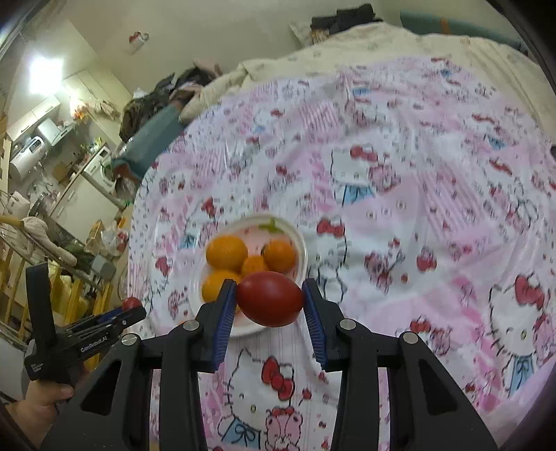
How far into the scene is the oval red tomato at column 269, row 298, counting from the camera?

4.2 inches

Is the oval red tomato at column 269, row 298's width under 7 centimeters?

yes

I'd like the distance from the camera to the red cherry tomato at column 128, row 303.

8.7 inches

